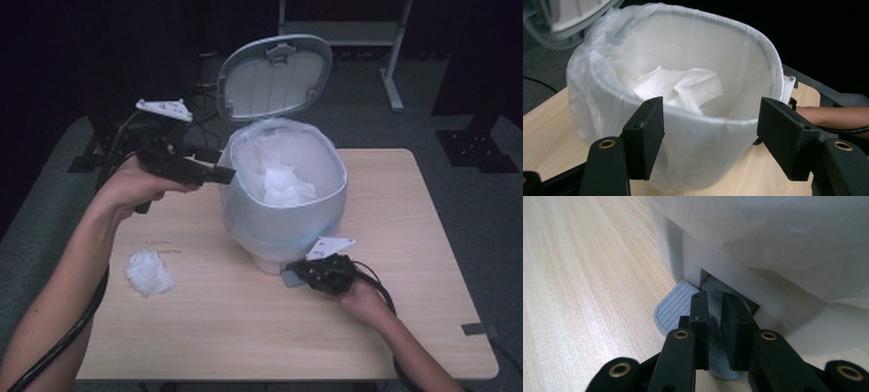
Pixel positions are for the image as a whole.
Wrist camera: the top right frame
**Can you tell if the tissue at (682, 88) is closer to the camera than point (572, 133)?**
Yes.

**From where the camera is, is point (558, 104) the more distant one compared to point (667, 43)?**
Yes.

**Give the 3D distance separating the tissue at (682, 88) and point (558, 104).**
0.312 m.

